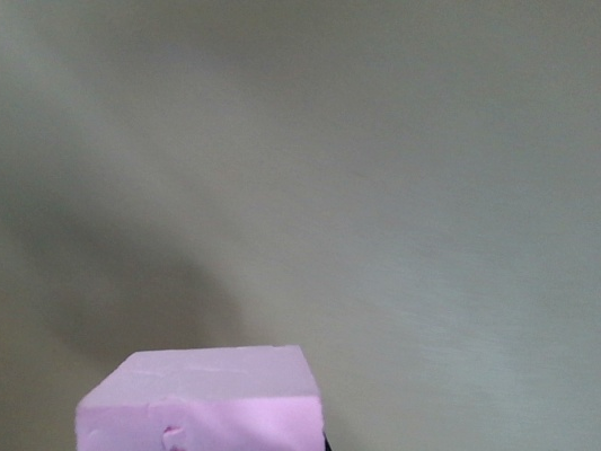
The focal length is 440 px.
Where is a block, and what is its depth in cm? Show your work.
Location: (201, 444)
Edges: (78, 443), (324, 443)
Apparent size = 324 - 78 = 246 px
Actual size ≈ 6.6 cm
Distance = focal length · actual size / apparent size = 440 · 6.6 / 246 = 11.8 cm
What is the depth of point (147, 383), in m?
0.130
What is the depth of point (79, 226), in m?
0.270
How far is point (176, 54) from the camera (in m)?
0.260
